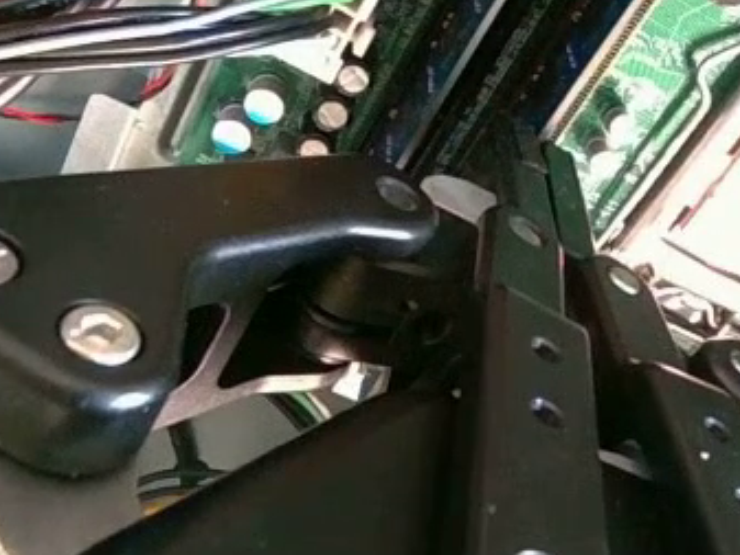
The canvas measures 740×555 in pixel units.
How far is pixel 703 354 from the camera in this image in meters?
0.119

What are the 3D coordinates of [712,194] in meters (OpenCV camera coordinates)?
(0.074, -0.018, 0.182)

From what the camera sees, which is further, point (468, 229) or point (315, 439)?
point (468, 229)

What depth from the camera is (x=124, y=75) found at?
0.625ft

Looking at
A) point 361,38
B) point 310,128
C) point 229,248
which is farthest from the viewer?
point 310,128

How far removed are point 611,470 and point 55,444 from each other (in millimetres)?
54

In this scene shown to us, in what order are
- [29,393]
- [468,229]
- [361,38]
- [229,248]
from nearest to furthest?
[29,393] < [229,248] < [468,229] < [361,38]

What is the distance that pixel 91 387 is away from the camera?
2.80 inches

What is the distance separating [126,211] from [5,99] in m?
0.057

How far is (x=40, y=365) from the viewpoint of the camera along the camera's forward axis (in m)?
0.071

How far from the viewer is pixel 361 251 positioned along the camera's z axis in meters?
0.111

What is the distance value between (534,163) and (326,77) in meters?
0.040

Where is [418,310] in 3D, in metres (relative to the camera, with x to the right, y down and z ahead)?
(0.006, 0.004, 0.113)

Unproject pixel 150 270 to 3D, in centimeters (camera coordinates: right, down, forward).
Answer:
(-2.1, -0.1, 8.5)

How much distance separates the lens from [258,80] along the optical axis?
17.3cm

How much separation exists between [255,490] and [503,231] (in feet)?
0.190

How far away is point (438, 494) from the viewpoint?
0.263ft

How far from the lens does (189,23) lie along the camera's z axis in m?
0.125

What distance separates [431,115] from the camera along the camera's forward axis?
0.510 ft

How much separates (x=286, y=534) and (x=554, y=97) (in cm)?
11.6

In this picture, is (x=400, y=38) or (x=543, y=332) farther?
(x=400, y=38)

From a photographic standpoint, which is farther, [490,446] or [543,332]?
[543,332]

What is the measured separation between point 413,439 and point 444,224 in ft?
0.148
